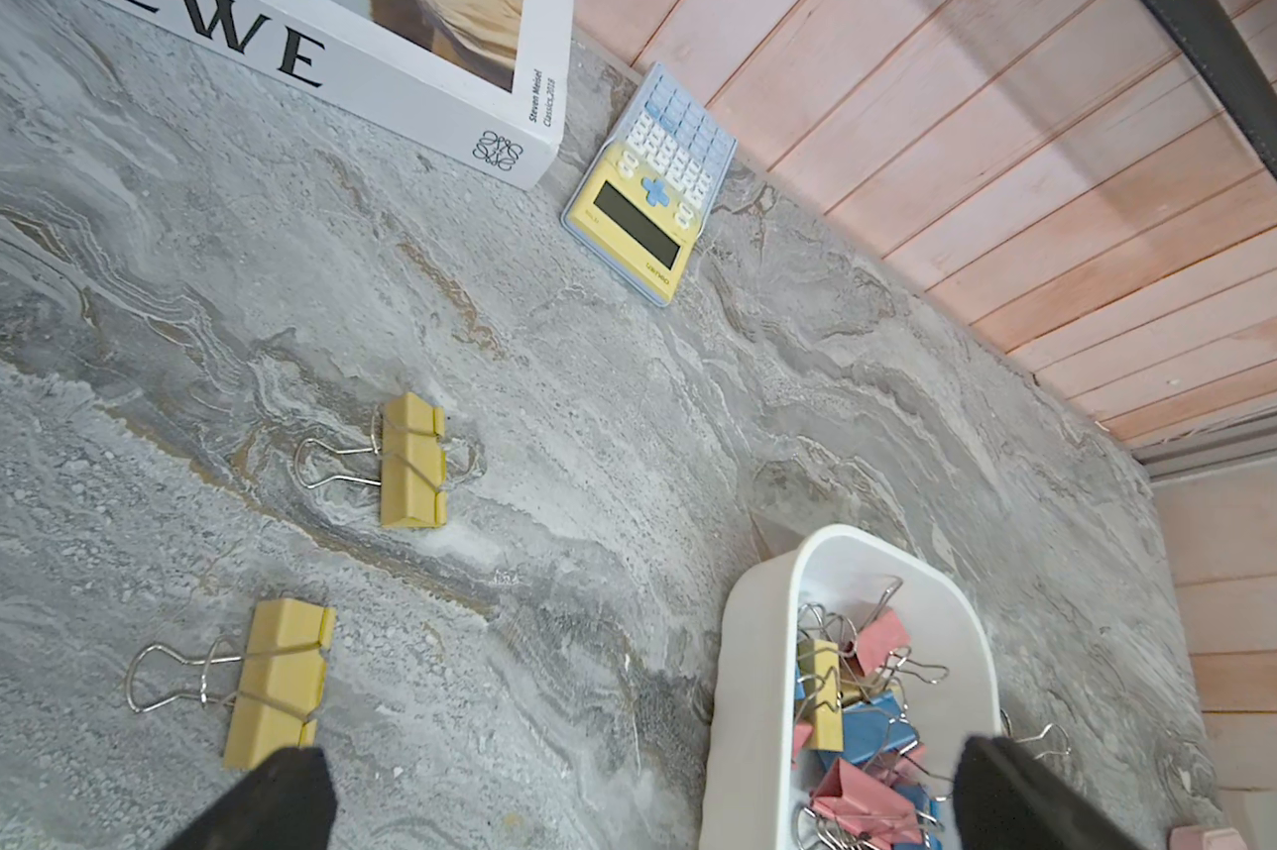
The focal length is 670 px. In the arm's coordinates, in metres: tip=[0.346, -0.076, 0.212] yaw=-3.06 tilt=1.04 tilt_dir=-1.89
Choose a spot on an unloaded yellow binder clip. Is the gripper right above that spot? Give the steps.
Unloaded yellow binder clip: pixel (273, 705)
Spot straight below the gripper: (340, 746)
Error right in the picture ≈ -0.027 m
Error up in the picture ≈ 0.011 m
Picture right, in the arm's axes = (cos(yaw), sin(yaw)) = (cos(-3.06), sin(-3.06)) = (-0.997, -0.082)
Picture up, in the arm's axes = (-sin(yaw), cos(yaw)) = (0.082, -0.997)
Move = error right * picture right + error up * picture up = -0.027 * (-0.997, -0.082) + 0.011 * (0.082, -0.997) = (0.028, -0.009) m
Target = tip + move = (0.346, -0.076) + (0.028, -0.009) = (0.374, -0.085) m
Distance to move = sqrt(0.028^2 + (-0.009)^2) = 0.029 m
Lined up (within 0.02 m)? 0.029 >= 0.02, so no
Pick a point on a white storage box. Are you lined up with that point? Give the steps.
White storage box: pixel (841, 565)
Spot straight below the gripper: (340, 746)
Error right in the picture ≈ 0.236 m
Error up in the picture ≈ 0.080 m
Picture right, in the arm's axes = (cos(yaw), sin(yaw)) = (cos(-3.06), sin(-3.06)) = (-0.997, -0.082)
Picture up, in the arm's axes = (-sin(yaw), cos(yaw)) = (0.082, -0.997)
Move = error right * picture right + error up * picture up = 0.236 * (-0.997, -0.082) + 0.080 * (0.082, -0.997) = (-0.229, -0.099) m
Target = tip + move = (0.346, -0.076) + (-0.229, -0.099) = (0.117, -0.175) m
Distance to move = sqrt((-0.229)^2 + (-0.099)^2) = 0.249 m
Lined up (within 0.02 m)? 0.249 >= 0.02, so no
